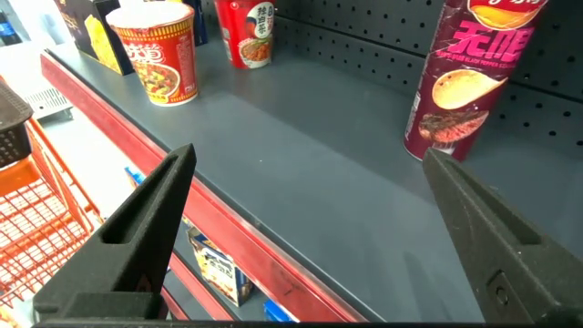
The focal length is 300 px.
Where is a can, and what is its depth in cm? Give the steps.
Location: (246, 15)
Edge pixels: (222, 34), (271, 34)
Span in pixels = 271 - 222 = 49 px
True span ≈ 7.2 cm
Depth = focal length * true span / span in pixels = 300 * 7.2 / 49 = 44.1 cm
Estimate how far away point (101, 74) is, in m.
0.452
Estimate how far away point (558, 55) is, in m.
0.289
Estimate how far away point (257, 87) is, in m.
0.425
